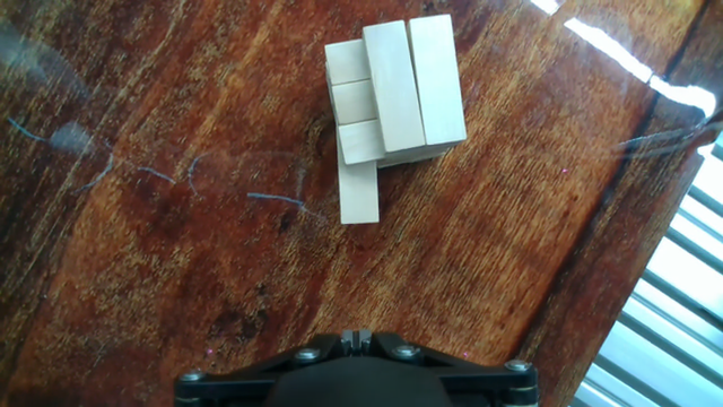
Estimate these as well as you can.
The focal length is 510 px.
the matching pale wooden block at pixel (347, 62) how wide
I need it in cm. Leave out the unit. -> 2.5
